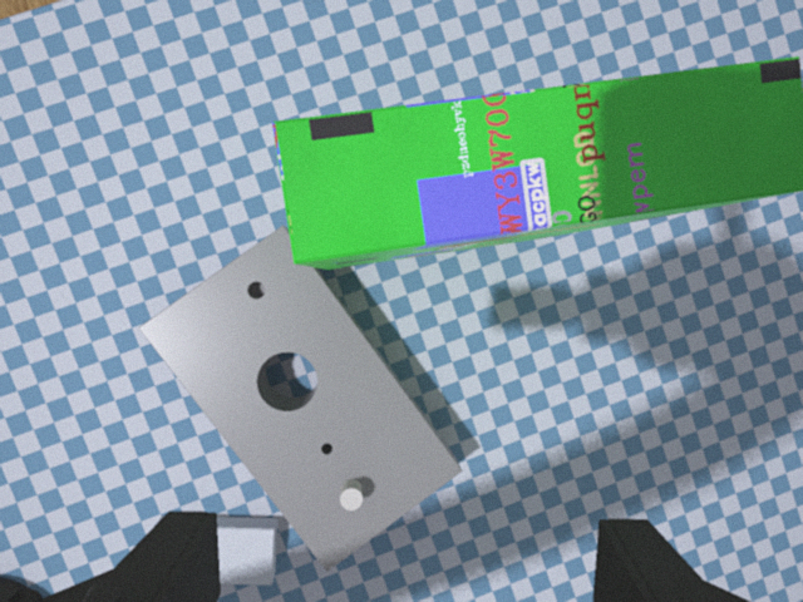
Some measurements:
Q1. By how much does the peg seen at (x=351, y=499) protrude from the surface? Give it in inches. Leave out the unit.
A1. 0.6

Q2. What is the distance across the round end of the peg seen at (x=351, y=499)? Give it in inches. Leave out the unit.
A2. 0.5

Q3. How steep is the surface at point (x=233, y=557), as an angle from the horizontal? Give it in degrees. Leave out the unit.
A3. 0

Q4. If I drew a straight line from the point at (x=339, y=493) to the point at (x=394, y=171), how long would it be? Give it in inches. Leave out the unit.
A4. 9.2

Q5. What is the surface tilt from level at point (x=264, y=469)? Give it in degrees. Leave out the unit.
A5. 0

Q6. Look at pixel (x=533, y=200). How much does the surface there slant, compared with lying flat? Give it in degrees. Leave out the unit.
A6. 0

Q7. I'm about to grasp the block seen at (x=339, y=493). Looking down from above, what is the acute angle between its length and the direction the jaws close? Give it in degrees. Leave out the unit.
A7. 54

